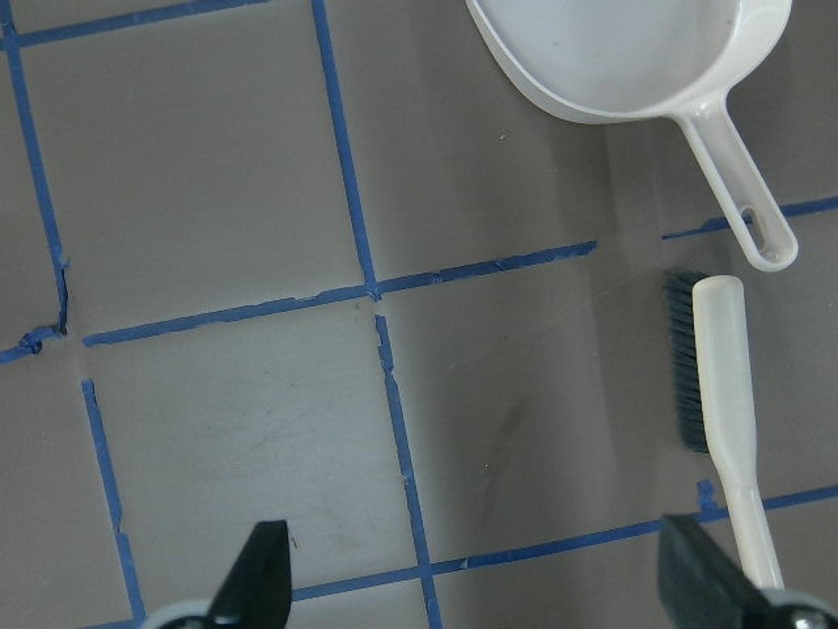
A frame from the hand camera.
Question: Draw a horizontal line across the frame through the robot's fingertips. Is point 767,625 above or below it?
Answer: below

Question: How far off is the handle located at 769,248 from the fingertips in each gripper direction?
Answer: 0.22 m to the right / 0.07 m up / 0.27 m forward

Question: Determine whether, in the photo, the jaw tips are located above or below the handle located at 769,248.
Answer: below

